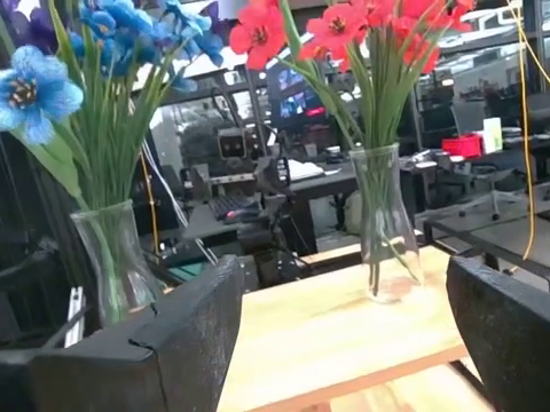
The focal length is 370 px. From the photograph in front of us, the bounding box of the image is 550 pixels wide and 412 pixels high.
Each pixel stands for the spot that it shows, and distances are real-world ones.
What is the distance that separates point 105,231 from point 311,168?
116.7cm

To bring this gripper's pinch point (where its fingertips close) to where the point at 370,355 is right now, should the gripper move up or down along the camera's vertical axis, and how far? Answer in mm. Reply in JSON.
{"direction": "down", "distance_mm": 95}

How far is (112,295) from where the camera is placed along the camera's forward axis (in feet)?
1.045

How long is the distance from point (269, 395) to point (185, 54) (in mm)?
276

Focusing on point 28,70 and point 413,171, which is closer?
point 28,70

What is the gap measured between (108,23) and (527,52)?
14.718 feet

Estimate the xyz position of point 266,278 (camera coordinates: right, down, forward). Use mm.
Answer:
(-16, 157, 807)

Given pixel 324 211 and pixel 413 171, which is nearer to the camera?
pixel 413 171

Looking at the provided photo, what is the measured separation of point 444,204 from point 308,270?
334.3 cm

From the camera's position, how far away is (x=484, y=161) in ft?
8.030

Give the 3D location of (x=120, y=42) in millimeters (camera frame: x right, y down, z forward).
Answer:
(-104, -112, 265)

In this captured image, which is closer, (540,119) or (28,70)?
(28,70)

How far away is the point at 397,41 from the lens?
27.8cm

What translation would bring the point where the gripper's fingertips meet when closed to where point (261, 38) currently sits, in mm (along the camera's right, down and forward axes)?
(-30, -121, 121)

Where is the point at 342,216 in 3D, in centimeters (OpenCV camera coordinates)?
(62.6, 10.1, 338.3)

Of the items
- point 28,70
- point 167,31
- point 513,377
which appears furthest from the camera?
point 167,31

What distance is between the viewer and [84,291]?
2.515ft

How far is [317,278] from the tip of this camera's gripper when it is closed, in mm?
346

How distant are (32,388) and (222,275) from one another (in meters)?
0.055

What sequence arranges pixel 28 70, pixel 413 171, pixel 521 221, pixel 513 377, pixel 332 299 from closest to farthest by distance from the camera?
1. pixel 513 377
2. pixel 28 70
3. pixel 332 299
4. pixel 413 171
5. pixel 521 221

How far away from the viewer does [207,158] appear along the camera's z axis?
0.660 meters

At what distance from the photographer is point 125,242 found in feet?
1.042

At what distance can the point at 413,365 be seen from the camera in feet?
0.841

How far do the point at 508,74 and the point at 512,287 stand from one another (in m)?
4.382

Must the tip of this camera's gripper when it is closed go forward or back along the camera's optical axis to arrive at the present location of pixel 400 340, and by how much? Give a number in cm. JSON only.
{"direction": "forward", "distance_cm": 17.5}

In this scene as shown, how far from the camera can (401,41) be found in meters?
0.279

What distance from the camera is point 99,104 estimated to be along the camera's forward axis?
0.278m
